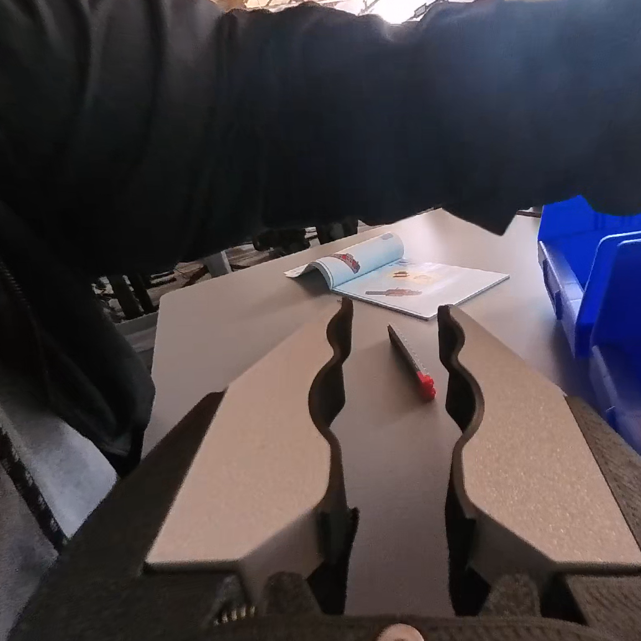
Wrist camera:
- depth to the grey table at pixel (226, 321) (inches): 23.6
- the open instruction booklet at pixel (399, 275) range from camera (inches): 22.7
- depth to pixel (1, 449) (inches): 8.4
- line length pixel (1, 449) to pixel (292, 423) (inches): 7.1
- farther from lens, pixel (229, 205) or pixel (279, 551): pixel (229, 205)
